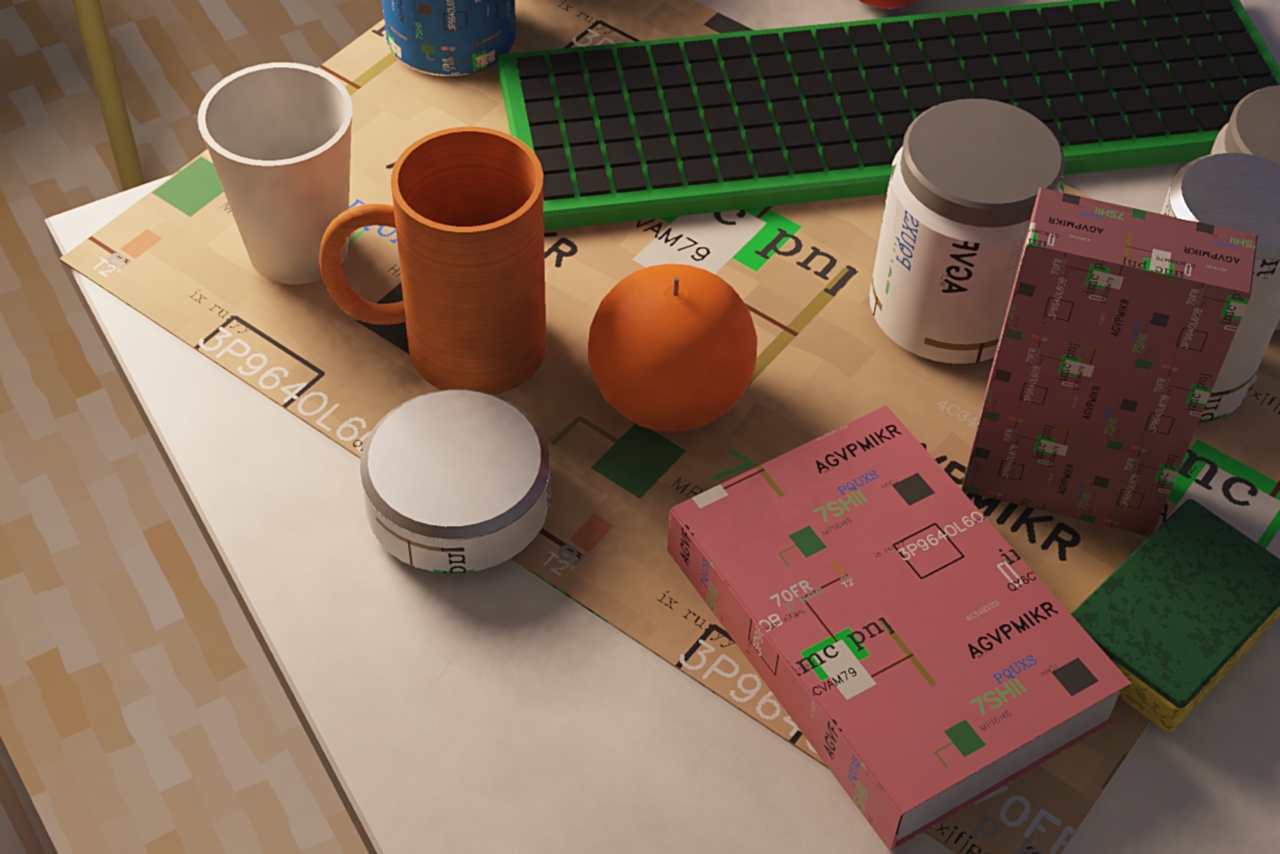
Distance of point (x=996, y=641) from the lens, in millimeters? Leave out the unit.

779

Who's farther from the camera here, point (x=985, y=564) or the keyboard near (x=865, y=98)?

keyboard near (x=865, y=98)

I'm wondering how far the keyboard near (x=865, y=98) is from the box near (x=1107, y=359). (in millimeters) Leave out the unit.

291

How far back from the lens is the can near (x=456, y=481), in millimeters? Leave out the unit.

822

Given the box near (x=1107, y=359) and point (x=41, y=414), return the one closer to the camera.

box near (x=1107, y=359)

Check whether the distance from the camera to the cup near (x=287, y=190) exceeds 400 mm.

Yes.

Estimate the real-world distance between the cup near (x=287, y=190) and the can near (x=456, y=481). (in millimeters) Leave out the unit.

171

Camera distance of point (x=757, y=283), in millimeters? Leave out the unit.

949

